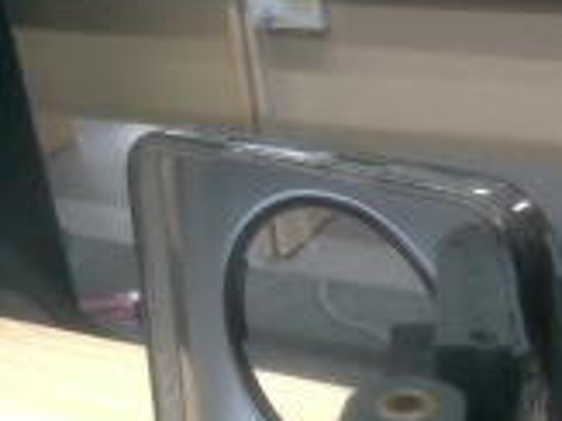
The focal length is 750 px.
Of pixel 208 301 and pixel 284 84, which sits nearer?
pixel 208 301

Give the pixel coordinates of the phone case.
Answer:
(198, 339)

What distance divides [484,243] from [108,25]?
1.92m

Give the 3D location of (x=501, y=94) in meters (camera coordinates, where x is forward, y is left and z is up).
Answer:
(1.522, -0.460, 0.244)

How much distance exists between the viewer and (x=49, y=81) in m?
2.09

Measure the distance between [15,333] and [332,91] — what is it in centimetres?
122.2

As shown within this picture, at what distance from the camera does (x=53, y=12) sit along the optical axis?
198.1cm

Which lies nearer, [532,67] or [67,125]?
[532,67]

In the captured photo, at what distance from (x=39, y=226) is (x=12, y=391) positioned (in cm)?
109.4

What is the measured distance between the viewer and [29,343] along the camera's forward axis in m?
0.57

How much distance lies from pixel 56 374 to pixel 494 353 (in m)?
0.49

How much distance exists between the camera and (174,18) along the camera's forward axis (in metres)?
1.82

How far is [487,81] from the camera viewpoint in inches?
60.01

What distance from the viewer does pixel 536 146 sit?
5.031 feet

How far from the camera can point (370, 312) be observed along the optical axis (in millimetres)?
1739

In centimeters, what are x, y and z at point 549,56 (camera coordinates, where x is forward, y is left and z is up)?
(143.7, -53.5, 31.0)

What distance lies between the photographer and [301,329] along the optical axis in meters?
1.72

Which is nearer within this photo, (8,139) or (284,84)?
(8,139)
